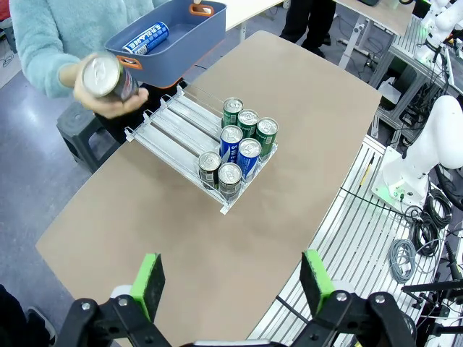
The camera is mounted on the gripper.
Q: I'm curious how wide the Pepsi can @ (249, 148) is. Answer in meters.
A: Somewhere near 0.047 meters.
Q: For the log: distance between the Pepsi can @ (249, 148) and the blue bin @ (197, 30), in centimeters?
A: I get 29.8 centimeters.
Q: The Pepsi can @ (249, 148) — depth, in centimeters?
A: It's roughly 58.4 centimeters from the lens.
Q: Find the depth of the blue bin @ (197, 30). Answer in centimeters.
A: I'd say 52.3 centimeters.
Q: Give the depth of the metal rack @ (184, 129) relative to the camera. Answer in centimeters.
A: Around 76.0 centimeters.
